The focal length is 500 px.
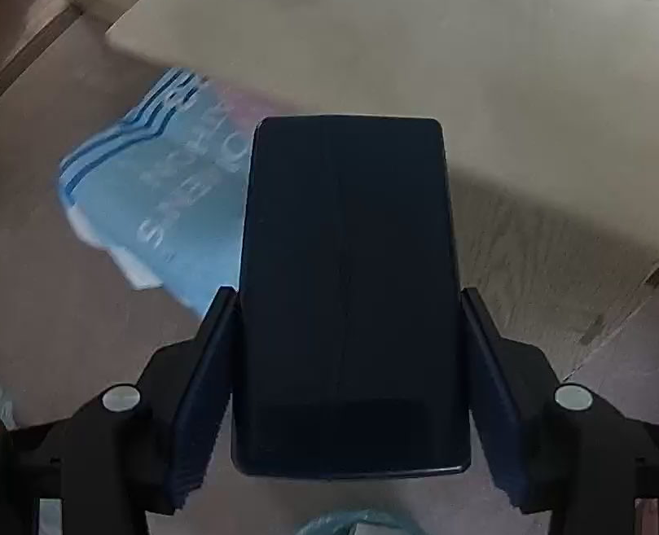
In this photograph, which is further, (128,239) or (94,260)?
(94,260)

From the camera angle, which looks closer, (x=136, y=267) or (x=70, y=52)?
(x=136, y=267)

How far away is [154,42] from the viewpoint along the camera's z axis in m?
0.374

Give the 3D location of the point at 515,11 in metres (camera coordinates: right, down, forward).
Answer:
(0.132, -0.177, 0.302)

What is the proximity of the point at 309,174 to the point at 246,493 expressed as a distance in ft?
3.137

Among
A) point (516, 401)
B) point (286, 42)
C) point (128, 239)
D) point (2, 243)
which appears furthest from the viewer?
point (2, 243)

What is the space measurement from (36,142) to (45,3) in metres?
1.217

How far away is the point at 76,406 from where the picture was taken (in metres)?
1.080

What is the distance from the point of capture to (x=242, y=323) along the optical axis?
10.0 centimetres

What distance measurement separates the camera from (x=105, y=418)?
0.075 meters

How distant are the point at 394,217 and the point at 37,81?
2.185 metres

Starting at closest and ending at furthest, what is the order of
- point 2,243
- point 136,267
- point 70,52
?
1. point 136,267
2. point 2,243
3. point 70,52

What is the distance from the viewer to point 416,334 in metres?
0.099

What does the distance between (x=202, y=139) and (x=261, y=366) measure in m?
0.727

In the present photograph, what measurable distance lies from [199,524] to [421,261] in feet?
3.312

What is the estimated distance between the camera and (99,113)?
1.539 metres

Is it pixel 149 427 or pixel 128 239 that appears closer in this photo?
pixel 149 427

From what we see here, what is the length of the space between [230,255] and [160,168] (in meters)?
0.213

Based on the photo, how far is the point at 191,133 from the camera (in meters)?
0.775

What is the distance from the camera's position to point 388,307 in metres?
0.102

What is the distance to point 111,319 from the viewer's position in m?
1.164

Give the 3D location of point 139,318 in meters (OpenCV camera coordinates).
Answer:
(-0.455, 0.134, 1.148)

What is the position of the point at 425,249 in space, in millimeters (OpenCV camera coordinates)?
(21, -4, 108)
